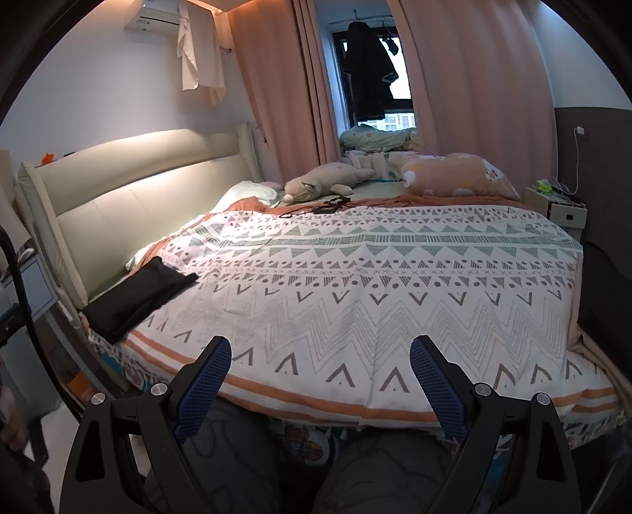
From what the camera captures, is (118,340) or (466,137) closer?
(118,340)

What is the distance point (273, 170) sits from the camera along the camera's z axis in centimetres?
176.1

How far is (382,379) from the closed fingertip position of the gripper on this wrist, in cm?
21.0

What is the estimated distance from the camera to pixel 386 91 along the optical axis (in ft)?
5.526

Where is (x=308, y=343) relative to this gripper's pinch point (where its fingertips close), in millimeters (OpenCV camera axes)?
(-18, 69, 244)

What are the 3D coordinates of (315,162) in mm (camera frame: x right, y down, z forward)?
(-30, -814, 1641)

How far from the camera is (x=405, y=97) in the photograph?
1784 millimetres

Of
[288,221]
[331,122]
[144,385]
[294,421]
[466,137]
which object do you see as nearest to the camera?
[294,421]

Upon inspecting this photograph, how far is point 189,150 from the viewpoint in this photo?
1.303 metres

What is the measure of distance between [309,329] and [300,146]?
159.1 cm

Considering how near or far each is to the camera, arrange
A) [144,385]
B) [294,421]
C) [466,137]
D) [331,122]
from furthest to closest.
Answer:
1. [331,122]
2. [466,137]
3. [144,385]
4. [294,421]

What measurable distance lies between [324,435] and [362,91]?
218.4 cm

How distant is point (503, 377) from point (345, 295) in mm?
312

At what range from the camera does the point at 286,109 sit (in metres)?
1.484

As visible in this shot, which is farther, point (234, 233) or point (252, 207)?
point (252, 207)

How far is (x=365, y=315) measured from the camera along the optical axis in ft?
1.342

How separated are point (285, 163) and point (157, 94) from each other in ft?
3.729

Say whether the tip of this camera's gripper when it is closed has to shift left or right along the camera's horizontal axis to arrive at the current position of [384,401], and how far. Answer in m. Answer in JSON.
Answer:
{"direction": "right", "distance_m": 0.080}

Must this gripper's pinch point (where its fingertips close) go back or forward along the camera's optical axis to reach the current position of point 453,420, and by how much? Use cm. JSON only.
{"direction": "back", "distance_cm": 6.3}

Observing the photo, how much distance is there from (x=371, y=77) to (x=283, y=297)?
201.7cm

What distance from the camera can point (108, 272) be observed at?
81.1cm

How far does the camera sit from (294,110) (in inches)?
58.04

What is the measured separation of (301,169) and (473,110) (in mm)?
1330

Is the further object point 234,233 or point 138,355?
point 234,233

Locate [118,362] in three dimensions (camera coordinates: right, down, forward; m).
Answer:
(-0.594, 0.257, 0.512)

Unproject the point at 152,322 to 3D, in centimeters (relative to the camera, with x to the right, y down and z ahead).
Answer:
(-39.5, 11.0, 48.0)

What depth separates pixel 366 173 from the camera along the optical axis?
4.933 ft
